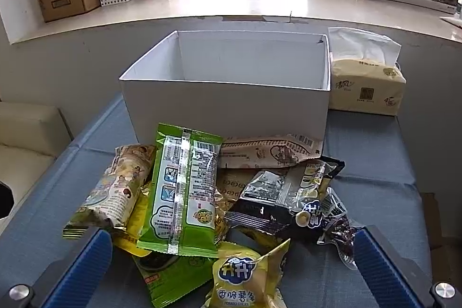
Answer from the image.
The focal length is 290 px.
Prompt: is the long green packet seen at (178, 225) over 140 millimetres wide
(Y/N)
Response: N

Prompt: Is it the white box seen at (228, 90) or the long green packet seen at (178, 225) that's closer to the camera? Answer in a sentence.
Response: The white box seen at (228, 90) and the long green packet seen at (178, 225) differ in depth, and the closer of them is the long green packet.

